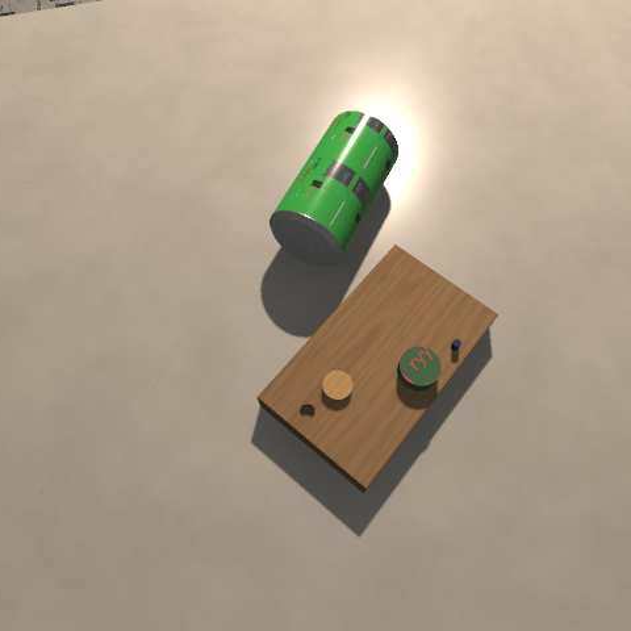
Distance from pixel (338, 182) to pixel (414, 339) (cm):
13.5
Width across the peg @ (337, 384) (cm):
2.2
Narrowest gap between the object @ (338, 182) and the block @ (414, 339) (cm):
2.4
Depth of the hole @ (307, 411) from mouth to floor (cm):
0.6
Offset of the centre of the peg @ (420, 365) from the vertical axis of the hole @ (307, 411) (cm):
8.6
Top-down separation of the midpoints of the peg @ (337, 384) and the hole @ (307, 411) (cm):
2.8
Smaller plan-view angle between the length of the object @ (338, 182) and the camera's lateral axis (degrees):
63
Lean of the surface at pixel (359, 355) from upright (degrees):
90
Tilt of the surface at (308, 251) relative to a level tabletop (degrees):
90
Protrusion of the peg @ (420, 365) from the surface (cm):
1.2
